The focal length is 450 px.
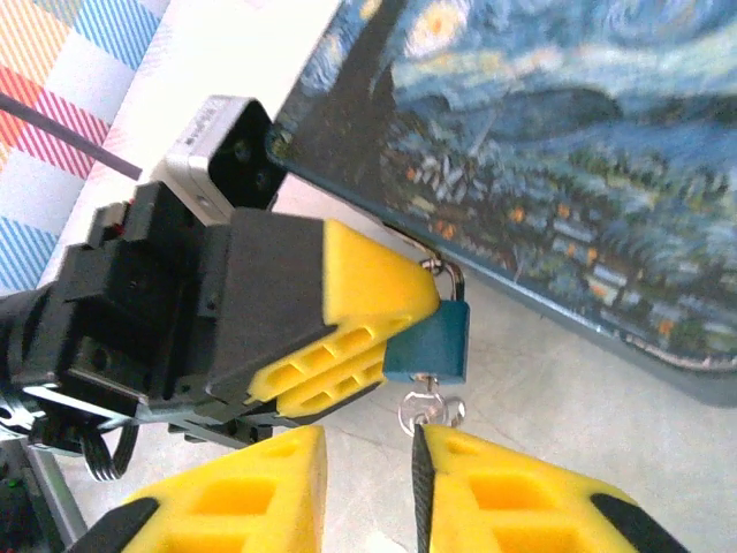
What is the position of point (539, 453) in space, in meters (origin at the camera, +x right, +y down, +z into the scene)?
(0.060, 0.059, 0.153)

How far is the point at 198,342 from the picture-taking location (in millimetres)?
139

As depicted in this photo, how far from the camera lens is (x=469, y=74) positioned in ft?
0.417

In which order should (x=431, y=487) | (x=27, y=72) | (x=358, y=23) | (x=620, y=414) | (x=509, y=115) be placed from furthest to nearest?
1. (x=27, y=72)
2. (x=358, y=23)
3. (x=620, y=414)
4. (x=509, y=115)
5. (x=431, y=487)

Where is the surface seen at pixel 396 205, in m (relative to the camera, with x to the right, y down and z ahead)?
(0.010, -0.021, 0.129)

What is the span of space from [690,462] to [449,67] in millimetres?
133

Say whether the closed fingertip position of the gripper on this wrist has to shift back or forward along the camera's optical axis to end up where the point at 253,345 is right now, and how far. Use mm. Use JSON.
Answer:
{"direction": "forward", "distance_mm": 29}

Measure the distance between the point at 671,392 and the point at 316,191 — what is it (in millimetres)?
205

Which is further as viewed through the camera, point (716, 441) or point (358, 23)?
point (358, 23)

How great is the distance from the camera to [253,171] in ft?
0.600

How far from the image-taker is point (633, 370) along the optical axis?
14.3 cm

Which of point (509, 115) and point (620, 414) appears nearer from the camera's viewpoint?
point (509, 115)

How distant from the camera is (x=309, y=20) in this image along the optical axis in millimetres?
351

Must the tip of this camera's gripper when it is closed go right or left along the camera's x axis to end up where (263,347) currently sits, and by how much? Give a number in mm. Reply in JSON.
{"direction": "left", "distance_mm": 28}

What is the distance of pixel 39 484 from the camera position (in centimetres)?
37.5

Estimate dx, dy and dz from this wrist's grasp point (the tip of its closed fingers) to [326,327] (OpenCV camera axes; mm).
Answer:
(-11, -22, 27)

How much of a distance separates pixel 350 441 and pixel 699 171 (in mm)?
165

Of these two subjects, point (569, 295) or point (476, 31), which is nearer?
point (569, 295)

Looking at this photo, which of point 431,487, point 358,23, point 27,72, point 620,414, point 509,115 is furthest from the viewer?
point 27,72

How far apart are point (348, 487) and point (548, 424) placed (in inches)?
3.55

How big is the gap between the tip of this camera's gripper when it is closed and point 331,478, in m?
0.122

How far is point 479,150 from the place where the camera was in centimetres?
11.7

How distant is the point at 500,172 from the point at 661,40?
0.042m

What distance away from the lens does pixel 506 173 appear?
11.0cm

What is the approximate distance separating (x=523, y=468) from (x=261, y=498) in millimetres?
41

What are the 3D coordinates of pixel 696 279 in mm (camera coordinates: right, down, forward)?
(59, 0, 80)

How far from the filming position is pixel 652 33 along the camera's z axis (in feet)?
0.321
